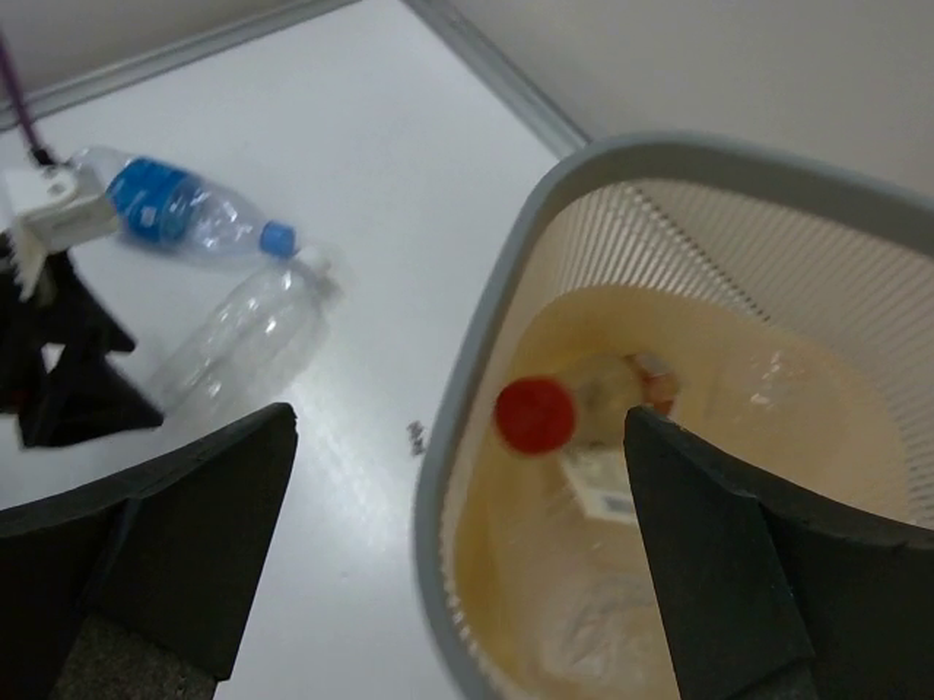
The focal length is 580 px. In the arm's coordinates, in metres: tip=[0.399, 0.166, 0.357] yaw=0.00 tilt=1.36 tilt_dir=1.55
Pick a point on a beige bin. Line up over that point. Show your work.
Beige bin: at (769, 273)
Where the gripper would land: (452, 465)
Error right in the image ≈ 0.163 m
Error up in the image ≈ 0.119 m
Image right, in the arm's axes = (cos(yaw), sin(yaw)) = (cos(0.00), sin(0.00)) = (1.000, 0.000)
Image up, in the arm's axes = (-sin(yaw), cos(yaw)) = (0.000, 1.000)
Move = error right · image right + error up · image up = 0.163 · (1.000, 0.000) + 0.119 · (0.000, 1.000) = (0.163, 0.119) m
New position = tip + move = (0.399, 0.166) + (0.163, 0.119) = (0.562, 0.285) m
Distance to move = √(0.163² + 0.119²) = 0.202 m
Lined up before the move (within 0.02 m)? 0.202 ≥ 0.02, so no
